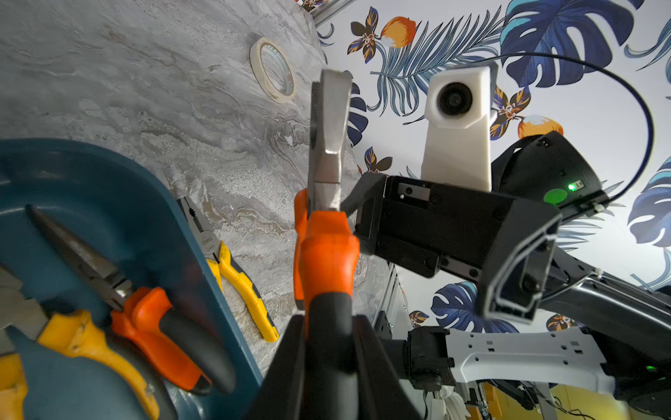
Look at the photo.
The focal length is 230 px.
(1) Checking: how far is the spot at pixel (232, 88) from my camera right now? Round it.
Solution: 31 centimetres
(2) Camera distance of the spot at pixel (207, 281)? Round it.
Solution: 16 centimetres
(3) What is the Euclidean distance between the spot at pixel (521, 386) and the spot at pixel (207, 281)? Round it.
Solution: 49 centimetres
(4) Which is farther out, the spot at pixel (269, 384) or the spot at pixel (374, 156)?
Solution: The spot at pixel (374, 156)
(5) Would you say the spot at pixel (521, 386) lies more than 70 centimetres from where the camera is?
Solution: No
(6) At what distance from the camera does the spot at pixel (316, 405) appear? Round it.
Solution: 6 centimetres
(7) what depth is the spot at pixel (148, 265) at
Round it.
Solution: 17 centimetres
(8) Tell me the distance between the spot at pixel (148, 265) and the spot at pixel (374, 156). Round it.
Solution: 62 centimetres
